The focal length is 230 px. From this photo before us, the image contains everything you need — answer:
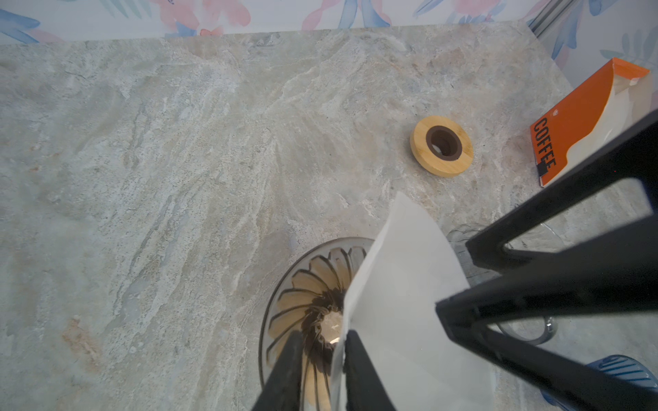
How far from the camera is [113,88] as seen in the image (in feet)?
1.073

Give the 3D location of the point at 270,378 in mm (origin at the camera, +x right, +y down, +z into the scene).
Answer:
(-16, 47, 69)

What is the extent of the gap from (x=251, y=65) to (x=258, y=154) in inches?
6.27

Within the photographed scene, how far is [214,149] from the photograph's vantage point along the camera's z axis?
32.2 cm

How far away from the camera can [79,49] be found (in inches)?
13.33

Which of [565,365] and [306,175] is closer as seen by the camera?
[565,365]

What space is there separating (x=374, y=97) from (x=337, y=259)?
34.2cm

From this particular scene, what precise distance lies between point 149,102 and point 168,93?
1.08 inches

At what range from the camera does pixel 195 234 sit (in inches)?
11.09

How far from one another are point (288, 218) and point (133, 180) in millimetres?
198

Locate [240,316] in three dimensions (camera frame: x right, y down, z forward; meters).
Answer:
(-0.095, 0.113, 0.261)

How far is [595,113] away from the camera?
0.329 m

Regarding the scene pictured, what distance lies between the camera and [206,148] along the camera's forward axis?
12.62 inches

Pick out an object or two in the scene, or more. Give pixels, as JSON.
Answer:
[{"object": "wooden ring", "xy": [441, 146]}]

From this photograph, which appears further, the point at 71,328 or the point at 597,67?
the point at 597,67

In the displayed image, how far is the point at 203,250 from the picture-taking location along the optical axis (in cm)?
27.7

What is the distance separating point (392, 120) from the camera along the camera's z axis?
39.3cm

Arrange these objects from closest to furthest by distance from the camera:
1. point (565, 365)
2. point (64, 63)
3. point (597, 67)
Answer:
point (565, 365), point (64, 63), point (597, 67)
